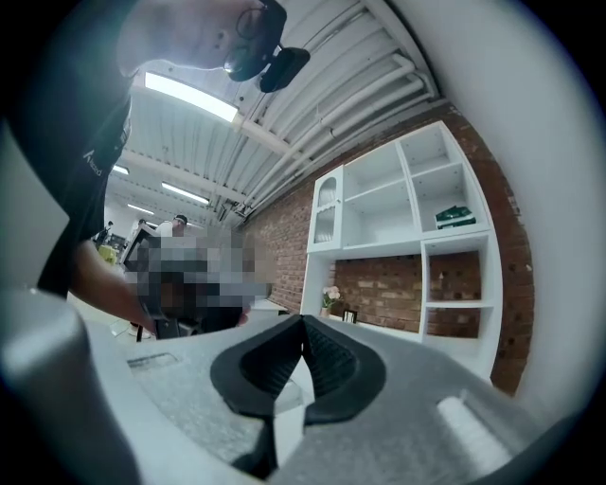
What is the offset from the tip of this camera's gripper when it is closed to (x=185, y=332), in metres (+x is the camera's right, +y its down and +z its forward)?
(-0.130, 0.050, 0.014)

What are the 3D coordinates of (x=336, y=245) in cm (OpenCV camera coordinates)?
(18.9, 1.2, 83.1)

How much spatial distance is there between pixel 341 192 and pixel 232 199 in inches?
123.80

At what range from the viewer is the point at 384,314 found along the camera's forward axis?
2.566ft

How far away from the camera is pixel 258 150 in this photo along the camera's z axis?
2057 mm

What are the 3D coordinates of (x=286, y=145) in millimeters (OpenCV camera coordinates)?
(-262, -1439, 1854)

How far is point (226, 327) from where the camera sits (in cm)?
16.8

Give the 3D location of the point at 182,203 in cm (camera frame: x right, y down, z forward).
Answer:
(-398.1, -132.7, 376.9)

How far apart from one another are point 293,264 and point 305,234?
395mm

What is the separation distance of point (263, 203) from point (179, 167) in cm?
222.3

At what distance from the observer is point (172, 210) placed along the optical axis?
13.425ft

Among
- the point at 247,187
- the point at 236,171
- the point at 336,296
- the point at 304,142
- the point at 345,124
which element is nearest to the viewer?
the point at 336,296

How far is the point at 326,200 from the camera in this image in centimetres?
103.1

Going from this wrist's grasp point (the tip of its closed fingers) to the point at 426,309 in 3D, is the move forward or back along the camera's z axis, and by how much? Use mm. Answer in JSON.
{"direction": "forward", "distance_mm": 321}

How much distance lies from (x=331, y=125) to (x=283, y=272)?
71.56 inches

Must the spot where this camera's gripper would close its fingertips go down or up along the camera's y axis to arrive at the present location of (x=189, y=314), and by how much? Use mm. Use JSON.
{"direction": "down", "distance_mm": 35}

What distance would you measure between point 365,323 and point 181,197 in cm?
527.6

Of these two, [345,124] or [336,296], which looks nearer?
[336,296]

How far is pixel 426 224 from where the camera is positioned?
0.666 metres

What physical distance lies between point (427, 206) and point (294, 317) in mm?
966

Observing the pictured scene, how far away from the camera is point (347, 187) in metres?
0.964

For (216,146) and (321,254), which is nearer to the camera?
(321,254)

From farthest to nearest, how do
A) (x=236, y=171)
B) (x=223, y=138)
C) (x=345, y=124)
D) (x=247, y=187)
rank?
1. (x=247, y=187)
2. (x=236, y=171)
3. (x=223, y=138)
4. (x=345, y=124)

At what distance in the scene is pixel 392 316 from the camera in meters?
0.742

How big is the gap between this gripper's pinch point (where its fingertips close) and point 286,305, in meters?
1.647

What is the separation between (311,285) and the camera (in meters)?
1.014
